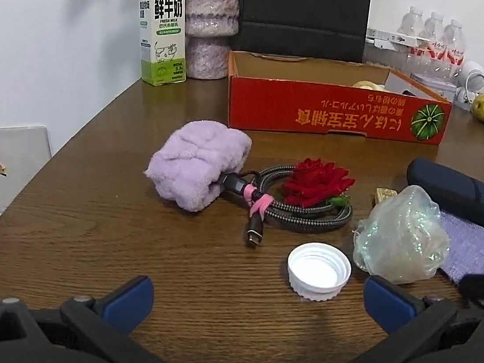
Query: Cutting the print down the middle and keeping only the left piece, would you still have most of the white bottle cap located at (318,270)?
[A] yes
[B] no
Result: [B]
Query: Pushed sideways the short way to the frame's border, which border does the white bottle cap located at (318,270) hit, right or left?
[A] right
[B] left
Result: [A]
